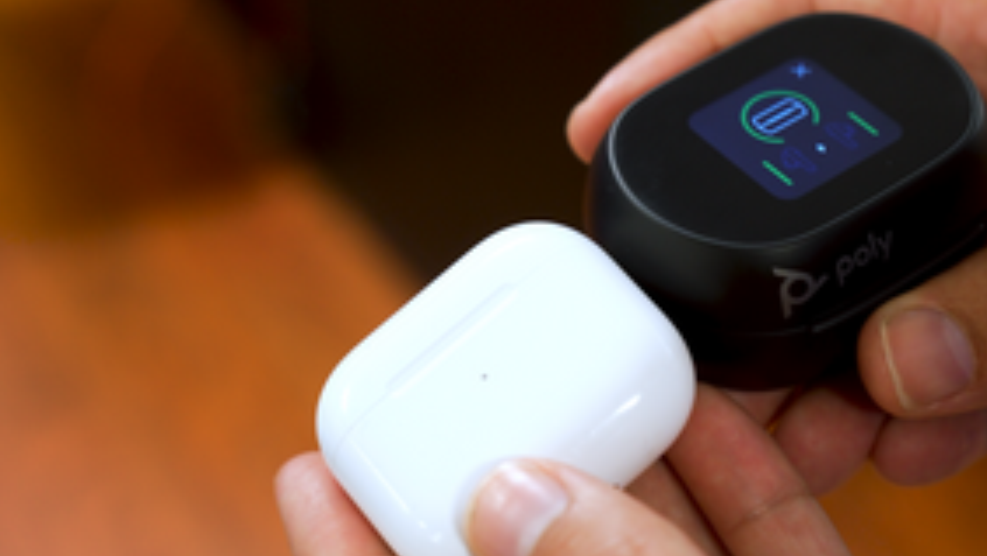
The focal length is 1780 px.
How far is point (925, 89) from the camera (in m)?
0.291
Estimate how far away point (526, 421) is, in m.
0.255
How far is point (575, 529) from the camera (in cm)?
23.3
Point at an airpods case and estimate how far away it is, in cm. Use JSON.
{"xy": [502, 389], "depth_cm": 25.7}
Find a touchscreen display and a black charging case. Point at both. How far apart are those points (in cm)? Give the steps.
Touchscreen display: at (796, 127), depth ≈ 28.5 cm
Black charging case: at (796, 190), depth ≈ 27.7 cm
Gap across the image ≈ 1.0 cm
Depth gap = 28.5 − 27.7 = 0.8 cm
Total distance = √(gap across the image² + depth gap²) = √(1.0² + 0.8²) = 1.3 cm
